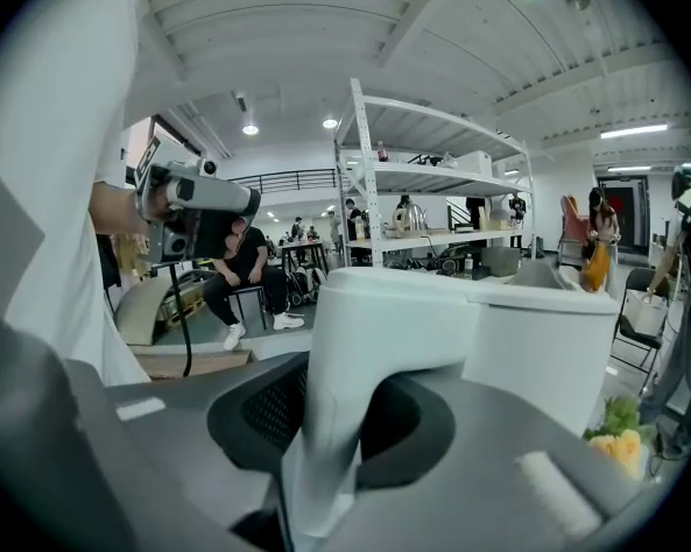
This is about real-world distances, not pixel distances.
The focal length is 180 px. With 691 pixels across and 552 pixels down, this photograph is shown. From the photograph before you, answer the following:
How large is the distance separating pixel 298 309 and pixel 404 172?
5.788 ft

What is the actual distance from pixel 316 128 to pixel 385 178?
704.1 centimetres

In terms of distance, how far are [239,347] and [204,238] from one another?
1641 mm

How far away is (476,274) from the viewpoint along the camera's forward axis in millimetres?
1295

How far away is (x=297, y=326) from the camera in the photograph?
1.613 metres

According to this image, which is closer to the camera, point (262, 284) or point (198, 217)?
point (198, 217)

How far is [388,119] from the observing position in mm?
941

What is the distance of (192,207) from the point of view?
12.5 centimetres

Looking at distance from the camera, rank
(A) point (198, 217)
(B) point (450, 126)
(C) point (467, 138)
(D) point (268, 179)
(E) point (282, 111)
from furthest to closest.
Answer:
1. (D) point (268, 179)
2. (E) point (282, 111)
3. (C) point (467, 138)
4. (B) point (450, 126)
5. (A) point (198, 217)

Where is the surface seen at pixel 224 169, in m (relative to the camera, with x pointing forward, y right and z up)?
(5.562, -4.903, 4.330)

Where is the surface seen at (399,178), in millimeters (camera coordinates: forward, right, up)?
(1065, 364, 646)

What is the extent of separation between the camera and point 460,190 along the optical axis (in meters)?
1.430

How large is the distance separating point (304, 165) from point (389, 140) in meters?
6.353

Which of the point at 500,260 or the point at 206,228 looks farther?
the point at 500,260

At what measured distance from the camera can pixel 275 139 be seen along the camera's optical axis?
5588 mm

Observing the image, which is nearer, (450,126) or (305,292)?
(450,126)

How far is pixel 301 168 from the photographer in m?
6.306

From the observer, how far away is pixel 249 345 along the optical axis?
1.442 m

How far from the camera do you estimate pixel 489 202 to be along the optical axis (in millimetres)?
1821

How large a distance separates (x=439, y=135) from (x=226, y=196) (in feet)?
5.739

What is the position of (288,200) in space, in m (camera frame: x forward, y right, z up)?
(6.608, -2.311, 3.061)

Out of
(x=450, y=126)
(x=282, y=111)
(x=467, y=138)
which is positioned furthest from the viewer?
(x=282, y=111)

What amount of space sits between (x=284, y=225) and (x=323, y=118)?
4.414 metres
